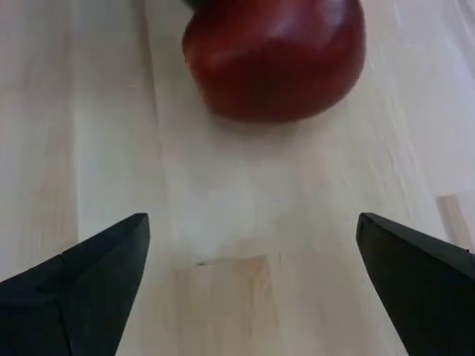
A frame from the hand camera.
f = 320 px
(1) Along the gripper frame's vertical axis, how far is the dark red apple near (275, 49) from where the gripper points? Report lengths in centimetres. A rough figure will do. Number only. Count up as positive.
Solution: 6
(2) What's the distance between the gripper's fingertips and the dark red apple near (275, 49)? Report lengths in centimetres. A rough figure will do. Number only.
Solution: 8
